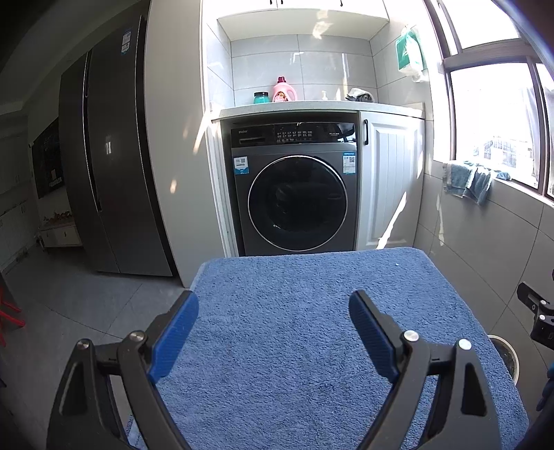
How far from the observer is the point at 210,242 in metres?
1.04

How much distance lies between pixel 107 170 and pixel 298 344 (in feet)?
4.36

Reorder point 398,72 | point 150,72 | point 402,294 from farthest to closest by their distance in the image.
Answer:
point 398,72
point 150,72
point 402,294

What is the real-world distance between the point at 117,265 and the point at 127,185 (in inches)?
25.34

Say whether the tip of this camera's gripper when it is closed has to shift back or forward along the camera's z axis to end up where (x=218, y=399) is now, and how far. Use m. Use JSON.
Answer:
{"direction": "forward", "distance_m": 0.079}

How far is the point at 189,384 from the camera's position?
8.98 inches

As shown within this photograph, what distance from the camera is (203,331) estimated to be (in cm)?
32.3

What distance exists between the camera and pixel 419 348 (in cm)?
5.8

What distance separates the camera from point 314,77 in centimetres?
123.7

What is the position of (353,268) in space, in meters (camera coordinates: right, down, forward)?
(0.179, 0.080, 0.454)

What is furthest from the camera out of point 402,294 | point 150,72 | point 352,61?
point 352,61

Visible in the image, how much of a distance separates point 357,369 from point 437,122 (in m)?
1.15

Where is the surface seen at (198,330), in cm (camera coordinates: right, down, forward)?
(-13.0, 16.8, 32.5)

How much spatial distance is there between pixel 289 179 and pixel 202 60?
0.71 meters

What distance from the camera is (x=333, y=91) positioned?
4.185ft

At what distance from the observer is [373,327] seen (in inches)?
3.07

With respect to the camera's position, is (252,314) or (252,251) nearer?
(252,314)

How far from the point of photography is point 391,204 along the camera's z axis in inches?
39.98

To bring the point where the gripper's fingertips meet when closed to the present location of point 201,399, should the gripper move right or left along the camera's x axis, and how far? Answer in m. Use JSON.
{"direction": "left", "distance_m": 0.097}

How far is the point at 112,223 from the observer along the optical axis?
3.555ft

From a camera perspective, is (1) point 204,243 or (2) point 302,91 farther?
(2) point 302,91

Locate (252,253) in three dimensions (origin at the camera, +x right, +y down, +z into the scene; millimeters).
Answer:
(-112, 107, 1126)

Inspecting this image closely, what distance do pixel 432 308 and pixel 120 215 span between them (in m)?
1.47

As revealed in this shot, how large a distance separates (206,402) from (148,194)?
1.07 metres

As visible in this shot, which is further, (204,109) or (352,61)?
(352,61)

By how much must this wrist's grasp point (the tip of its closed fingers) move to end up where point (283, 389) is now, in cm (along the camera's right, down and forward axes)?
(1.3, 17.1, 9.5)

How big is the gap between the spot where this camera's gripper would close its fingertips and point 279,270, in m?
0.35
